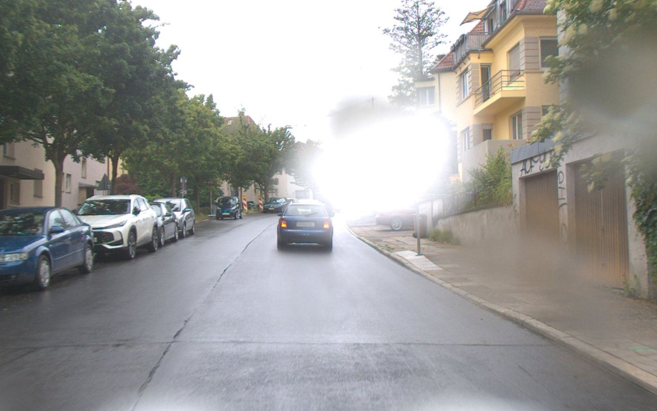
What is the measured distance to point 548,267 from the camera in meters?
14.8

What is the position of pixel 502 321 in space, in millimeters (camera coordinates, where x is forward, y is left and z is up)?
(9250, -2265, -1441)

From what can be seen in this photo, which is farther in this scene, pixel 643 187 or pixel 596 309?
pixel 643 187

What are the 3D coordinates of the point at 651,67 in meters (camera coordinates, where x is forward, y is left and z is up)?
(9.92, -4.50, 1.84)

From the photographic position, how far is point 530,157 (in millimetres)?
15641

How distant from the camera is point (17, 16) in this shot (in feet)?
42.6

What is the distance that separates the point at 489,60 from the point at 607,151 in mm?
25473

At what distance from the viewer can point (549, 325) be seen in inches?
330

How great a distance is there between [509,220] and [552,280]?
3766 millimetres

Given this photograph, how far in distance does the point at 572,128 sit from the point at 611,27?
1.88 metres

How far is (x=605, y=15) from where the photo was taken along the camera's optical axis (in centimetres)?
1009

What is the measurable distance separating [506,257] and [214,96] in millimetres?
35829

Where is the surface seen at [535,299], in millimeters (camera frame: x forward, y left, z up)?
(10914, -3169, -1371)

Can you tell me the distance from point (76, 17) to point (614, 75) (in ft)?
36.8

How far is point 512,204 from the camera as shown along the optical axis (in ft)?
56.0

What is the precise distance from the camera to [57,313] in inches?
377

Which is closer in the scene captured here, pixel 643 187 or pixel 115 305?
pixel 115 305

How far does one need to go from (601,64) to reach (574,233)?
5.05 meters

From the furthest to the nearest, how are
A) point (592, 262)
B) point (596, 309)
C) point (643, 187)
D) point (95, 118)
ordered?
point (95, 118), point (592, 262), point (643, 187), point (596, 309)

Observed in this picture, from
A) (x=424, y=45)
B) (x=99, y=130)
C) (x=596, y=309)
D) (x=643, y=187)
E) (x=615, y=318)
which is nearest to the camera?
(x=615, y=318)

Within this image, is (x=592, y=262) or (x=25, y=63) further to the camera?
(x=25, y=63)

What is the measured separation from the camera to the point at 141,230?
19252mm

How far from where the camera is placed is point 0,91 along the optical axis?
52.5 ft
